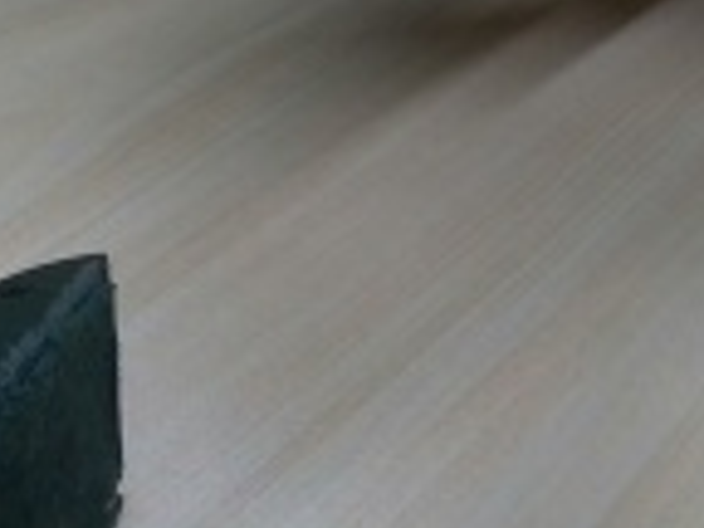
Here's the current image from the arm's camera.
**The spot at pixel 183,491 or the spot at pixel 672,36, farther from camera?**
The spot at pixel 672,36.

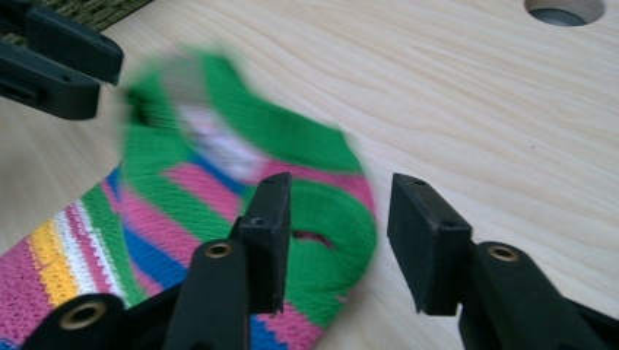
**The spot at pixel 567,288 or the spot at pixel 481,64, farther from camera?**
The spot at pixel 481,64.

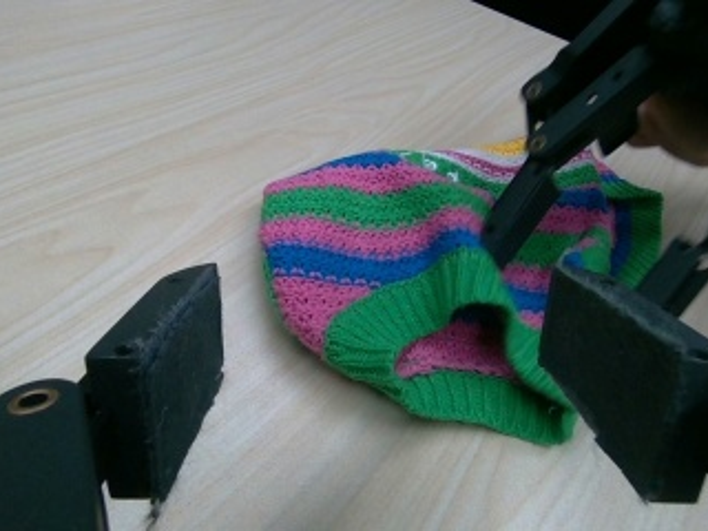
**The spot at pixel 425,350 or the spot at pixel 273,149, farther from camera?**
The spot at pixel 273,149.

